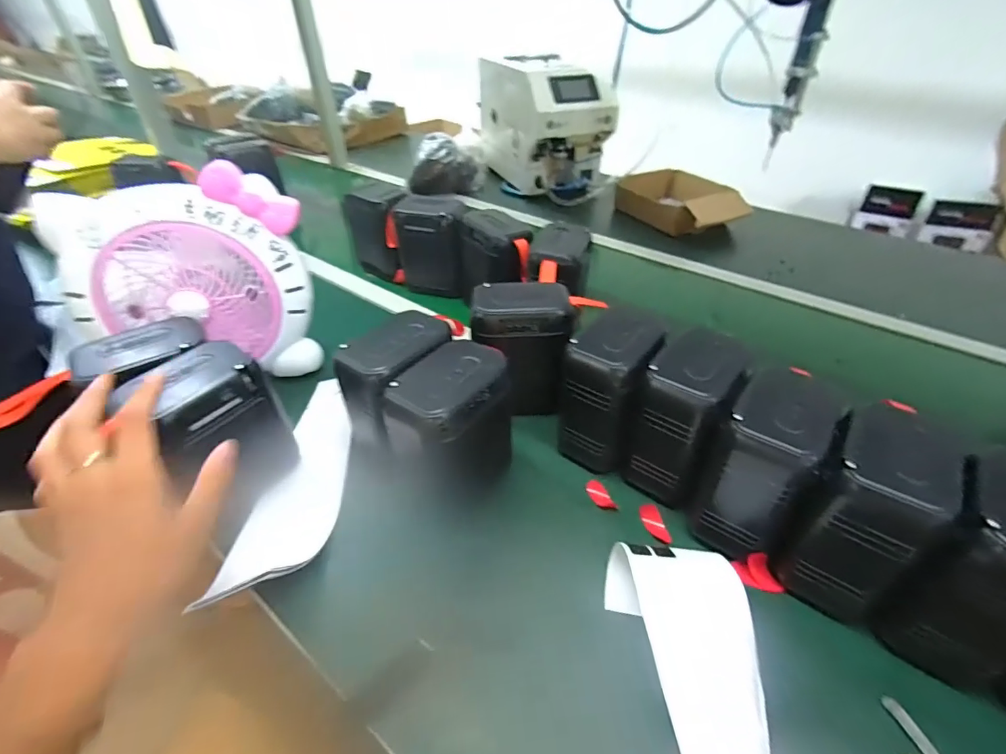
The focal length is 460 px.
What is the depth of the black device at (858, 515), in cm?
38.5
